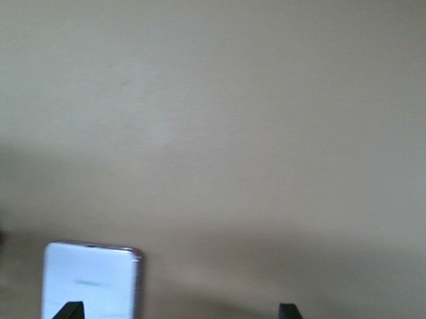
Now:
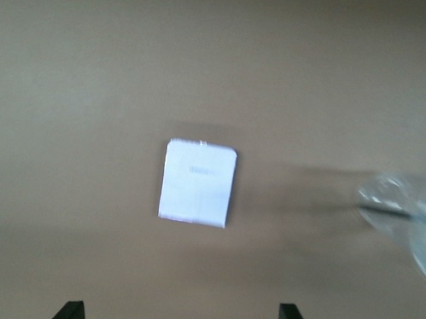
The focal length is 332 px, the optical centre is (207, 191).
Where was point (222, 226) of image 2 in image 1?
out of view
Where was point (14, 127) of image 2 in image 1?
[272, 131]
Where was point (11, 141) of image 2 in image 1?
[263, 150]
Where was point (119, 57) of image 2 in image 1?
out of view
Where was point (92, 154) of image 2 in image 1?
[378, 187]
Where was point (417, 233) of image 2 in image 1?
out of view
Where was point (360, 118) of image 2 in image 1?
out of view
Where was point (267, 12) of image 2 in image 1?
out of view
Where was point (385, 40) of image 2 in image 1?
out of view
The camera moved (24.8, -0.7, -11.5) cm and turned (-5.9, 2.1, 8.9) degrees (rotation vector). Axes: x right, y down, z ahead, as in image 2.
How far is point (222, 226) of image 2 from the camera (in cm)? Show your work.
Same point in image 1: out of view, so can't triangulate
Depth ~ 38.2 cm
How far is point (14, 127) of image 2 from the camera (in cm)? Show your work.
Same point in image 1: (272, 131)
Lens distortion: small
Corrected for the turn = (272, 131) rotated by (5.9, -2.1, -8.9) degrees = (248, 87)
Shift in x = 248 - 14 = 234 px
Pixels from centre = 248 - 207 = 41 px
Depth = (focal length * move right - pixels from centre * move ahead) / shift = (332 * 24.8 - 41 * (-11.5)) / 234 = (8233.6 - (-471.5)) / 234 = 8705.1 / 234 = 37.2 cm
